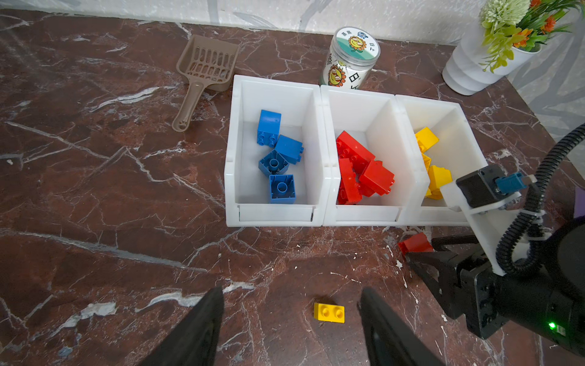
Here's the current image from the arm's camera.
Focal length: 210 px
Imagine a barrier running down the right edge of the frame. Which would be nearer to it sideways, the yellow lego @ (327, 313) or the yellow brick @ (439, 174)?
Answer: The yellow brick.
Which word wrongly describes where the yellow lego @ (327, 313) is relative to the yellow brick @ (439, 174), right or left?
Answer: Right.
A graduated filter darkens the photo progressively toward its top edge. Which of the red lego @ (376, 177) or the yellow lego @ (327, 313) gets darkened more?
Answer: The red lego.
